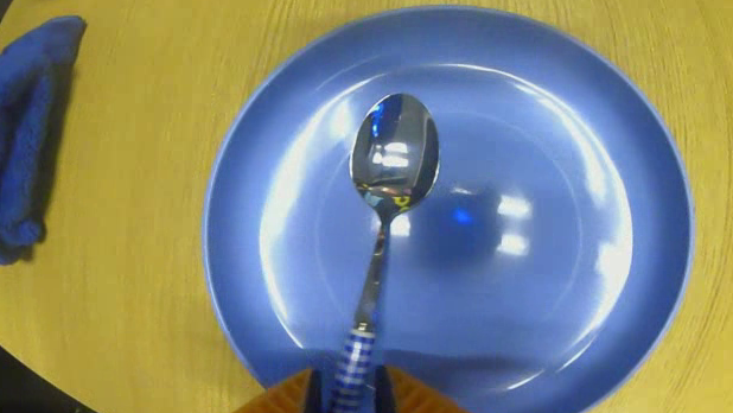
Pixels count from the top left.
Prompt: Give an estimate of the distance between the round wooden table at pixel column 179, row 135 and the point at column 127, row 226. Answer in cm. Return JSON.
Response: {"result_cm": 6.9}

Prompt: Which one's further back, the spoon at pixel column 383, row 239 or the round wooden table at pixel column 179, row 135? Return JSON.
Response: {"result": "round wooden table"}

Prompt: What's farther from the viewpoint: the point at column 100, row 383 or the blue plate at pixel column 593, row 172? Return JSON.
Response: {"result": "point at column 100, row 383"}

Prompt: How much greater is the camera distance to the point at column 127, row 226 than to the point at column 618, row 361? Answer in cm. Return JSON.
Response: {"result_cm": 6.6}

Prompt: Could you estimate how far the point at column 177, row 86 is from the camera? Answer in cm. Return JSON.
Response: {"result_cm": 19.6}

